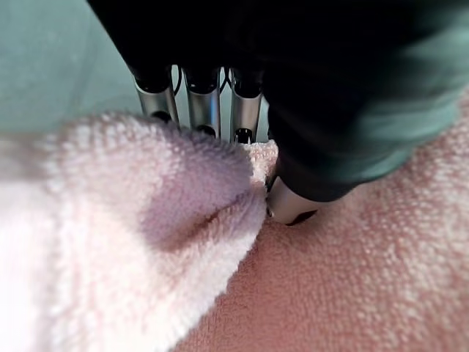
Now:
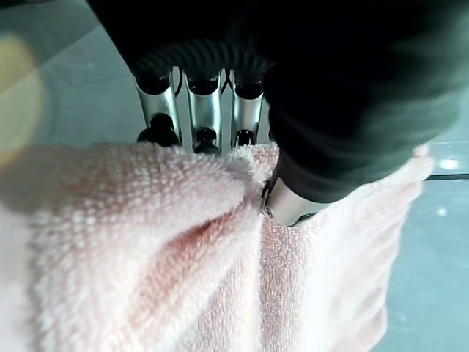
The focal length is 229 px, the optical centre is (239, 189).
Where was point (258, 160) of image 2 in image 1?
moved
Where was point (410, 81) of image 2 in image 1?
on the gripper
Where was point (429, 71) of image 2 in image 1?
on the gripper
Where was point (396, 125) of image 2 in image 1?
on the gripper
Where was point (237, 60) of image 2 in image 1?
on the gripper
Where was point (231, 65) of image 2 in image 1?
on the gripper
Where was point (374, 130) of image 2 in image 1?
on the gripper
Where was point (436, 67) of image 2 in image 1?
on the gripper
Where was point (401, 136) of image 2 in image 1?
on the gripper
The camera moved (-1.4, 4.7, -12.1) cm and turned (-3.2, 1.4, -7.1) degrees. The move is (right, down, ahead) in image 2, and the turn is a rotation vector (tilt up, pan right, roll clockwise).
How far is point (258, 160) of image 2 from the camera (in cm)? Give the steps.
Match in image 1: it moved, so can't triangulate
Estimated depth ≈ 11.7 cm
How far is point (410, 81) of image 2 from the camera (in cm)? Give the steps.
Match in image 1: it moves with the camera, so can't triangulate
Estimated depth ≈ 4.4 cm
